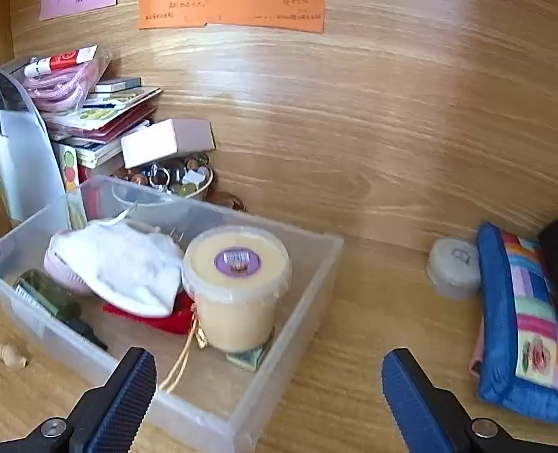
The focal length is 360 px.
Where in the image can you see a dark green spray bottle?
(49, 292)

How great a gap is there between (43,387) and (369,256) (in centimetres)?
32.8

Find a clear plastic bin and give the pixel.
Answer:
(302, 283)

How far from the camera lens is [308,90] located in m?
0.34

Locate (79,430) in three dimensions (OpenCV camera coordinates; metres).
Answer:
(-0.044, 0.044, 0.062)

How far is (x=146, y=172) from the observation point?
1.212ft

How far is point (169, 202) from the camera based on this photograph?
12.24 inches

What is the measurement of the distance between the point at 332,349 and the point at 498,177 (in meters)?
0.23

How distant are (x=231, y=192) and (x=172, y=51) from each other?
0.584 ft

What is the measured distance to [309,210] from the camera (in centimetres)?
40.3

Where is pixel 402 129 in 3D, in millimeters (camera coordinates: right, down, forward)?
(118, -94, 326)

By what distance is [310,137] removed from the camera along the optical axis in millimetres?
362

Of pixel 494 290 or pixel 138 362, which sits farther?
pixel 494 290

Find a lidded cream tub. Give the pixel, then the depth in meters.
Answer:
(236,286), 0.206 meters

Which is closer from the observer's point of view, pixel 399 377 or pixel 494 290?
pixel 399 377

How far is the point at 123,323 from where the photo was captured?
0.28 m

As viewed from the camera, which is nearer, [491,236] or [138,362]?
[138,362]

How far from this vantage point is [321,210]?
15.69 inches

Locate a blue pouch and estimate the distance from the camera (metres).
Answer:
[532, 336], 0.204 metres

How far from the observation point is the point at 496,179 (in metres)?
0.31

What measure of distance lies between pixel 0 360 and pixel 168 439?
0.17 meters

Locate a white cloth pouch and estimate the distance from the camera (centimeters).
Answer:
(132, 266), 25.2 centimeters

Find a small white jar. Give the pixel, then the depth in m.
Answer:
(452, 266), 0.323 m
